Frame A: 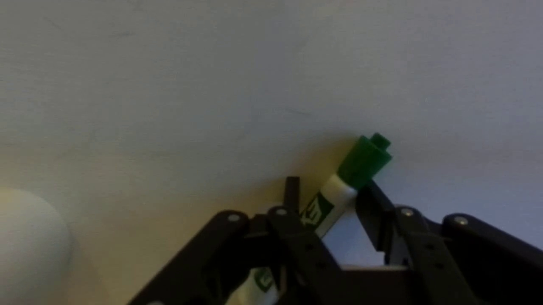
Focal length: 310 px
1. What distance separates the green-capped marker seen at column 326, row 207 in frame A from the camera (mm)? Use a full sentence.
The range from the camera to the green-capped marker seen at column 326, row 207 in frame A is 159 mm.
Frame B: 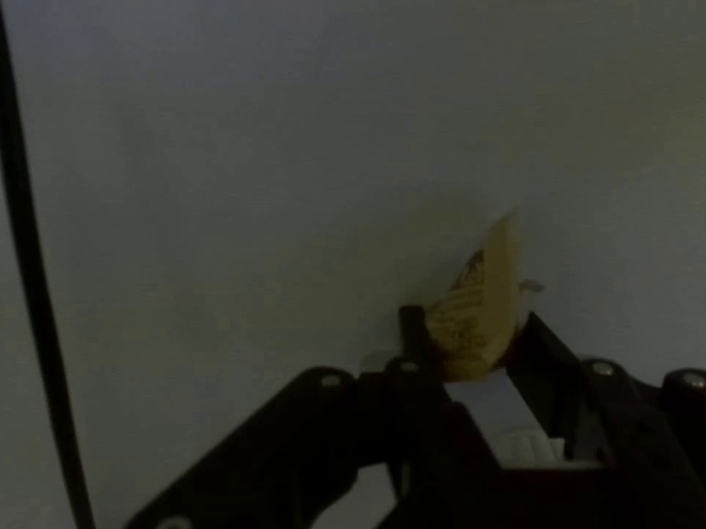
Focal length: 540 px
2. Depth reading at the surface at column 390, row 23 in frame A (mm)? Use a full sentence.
The surface at column 390, row 23 in frame A has a depth from the camera of 142 mm.
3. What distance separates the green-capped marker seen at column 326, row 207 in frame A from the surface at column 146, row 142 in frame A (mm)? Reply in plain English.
Straight-line distance, the green-capped marker seen at column 326, row 207 in frame A to the surface at column 146, row 142 in frame A: 98 mm.
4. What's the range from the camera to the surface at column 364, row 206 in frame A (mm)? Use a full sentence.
The surface at column 364, row 206 in frame A sits 163 mm from the camera.
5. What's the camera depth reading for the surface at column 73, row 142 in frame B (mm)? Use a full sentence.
The surface at column 73, row 142 in frame B has a depth from the camera of 157 mm.
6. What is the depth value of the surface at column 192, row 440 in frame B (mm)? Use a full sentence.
In camera coordinates, the surface at column 192, row 440 in frame B has a depth of 198 mm.
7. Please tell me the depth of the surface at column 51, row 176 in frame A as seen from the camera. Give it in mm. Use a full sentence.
Seen from the camera, the surface at column 51, row 176 in frame A lies at a depth of 164 mm.
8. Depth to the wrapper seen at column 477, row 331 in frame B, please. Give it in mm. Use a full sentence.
The scene depth at the wrapper seen at column 477, row 331 in frame B is 139 mm.
